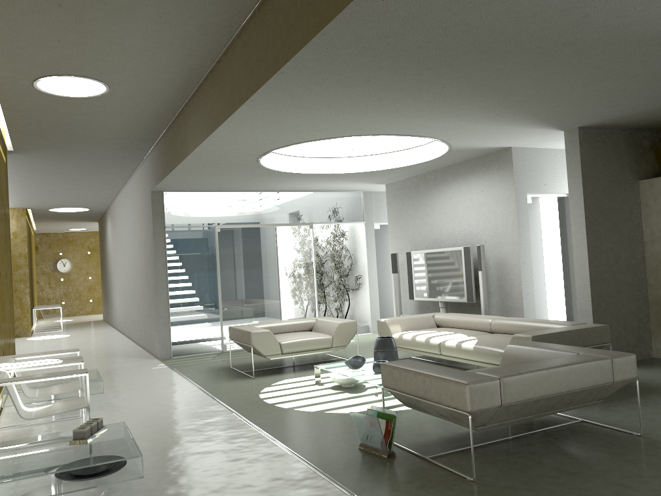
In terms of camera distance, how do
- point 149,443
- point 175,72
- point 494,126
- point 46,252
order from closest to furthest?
point 149,443 < point 175,72 < point 494,126 < point 46,252

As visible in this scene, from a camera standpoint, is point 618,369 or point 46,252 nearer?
point 618,369

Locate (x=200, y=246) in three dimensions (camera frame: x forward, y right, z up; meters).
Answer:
(9.66, -2.17, 0.03)

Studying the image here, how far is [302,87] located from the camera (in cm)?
449

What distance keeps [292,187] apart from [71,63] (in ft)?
16.5

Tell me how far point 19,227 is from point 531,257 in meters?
12.9

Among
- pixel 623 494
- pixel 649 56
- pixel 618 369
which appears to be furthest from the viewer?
pixel 649 56

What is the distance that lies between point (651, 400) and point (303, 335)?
410cm

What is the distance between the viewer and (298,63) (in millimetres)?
3964

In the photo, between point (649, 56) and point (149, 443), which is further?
point (149, 443)

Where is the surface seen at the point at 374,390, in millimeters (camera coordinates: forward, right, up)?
(6000, 453, -1474)

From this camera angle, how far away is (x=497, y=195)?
25.4ft

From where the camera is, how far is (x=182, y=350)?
9439mm

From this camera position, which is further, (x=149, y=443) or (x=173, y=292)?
(x=173, y=292)

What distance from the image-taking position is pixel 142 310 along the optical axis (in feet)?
35.5

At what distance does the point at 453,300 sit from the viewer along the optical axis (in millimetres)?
8321

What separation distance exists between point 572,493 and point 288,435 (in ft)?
7.18

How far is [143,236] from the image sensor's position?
33.9 ft

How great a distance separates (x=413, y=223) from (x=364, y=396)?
4.35 metres

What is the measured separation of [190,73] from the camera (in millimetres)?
5756

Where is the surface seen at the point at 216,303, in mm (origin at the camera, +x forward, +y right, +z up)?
(9725, -1908, -921)

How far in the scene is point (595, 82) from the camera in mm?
4834

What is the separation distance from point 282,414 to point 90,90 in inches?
157
